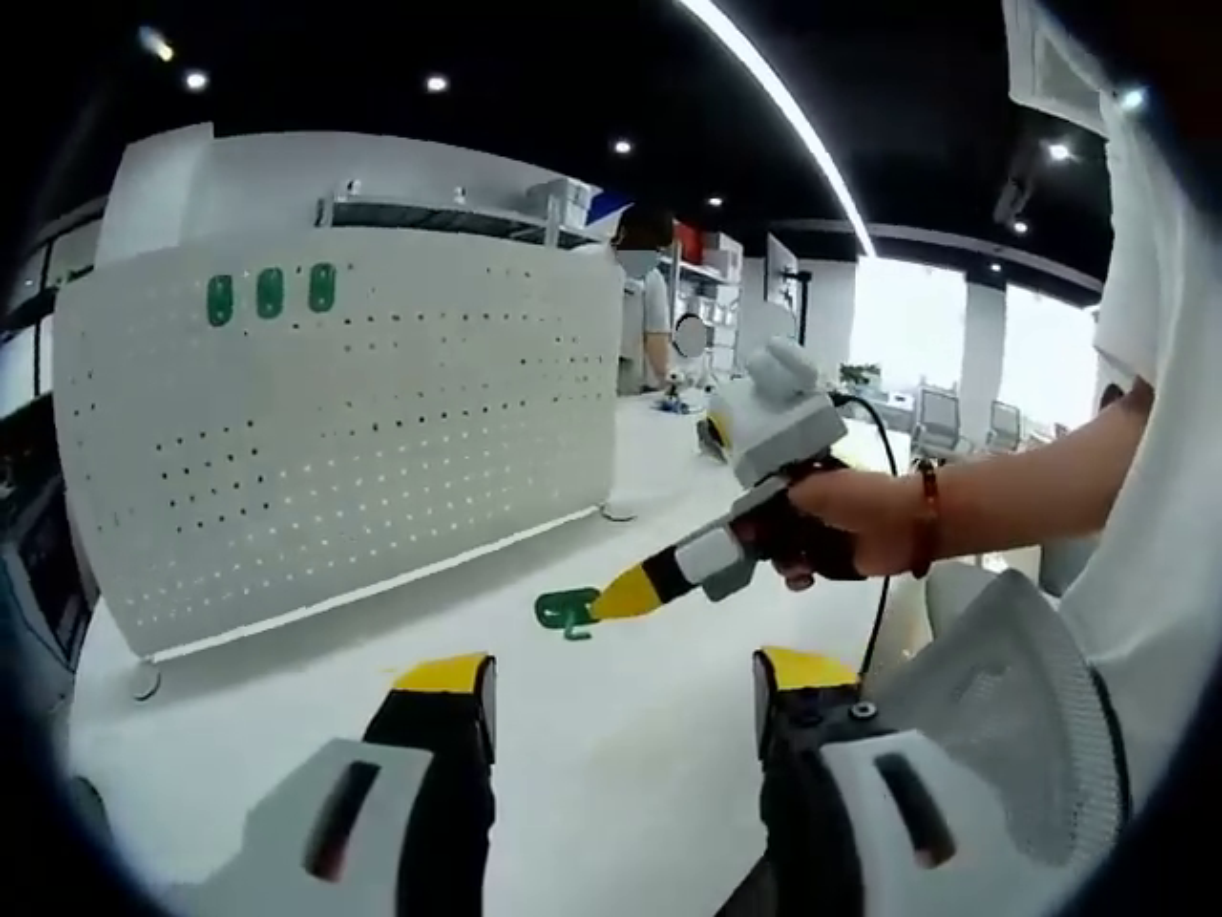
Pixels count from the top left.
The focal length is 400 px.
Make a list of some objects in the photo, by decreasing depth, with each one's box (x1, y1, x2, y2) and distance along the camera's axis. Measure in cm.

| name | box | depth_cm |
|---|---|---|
| cardboard box | [705, 250, 743, 285] | 437.2 |
| metal shelf | [661, 256, 731, 285] | 392.6 |
| green potted plant | [840, 363, 880, 388] | 329.7 |
| gray mesh chair | [911, 388, 964, 462] | 273.2 |
| cardboard box | [525, 178, 594, 229] | 251.5 |
| metal shelf | [317, 197, 600, 248] | 142.8 |
| red bracelet | [911, 458, 939, 579] | 18.0 |

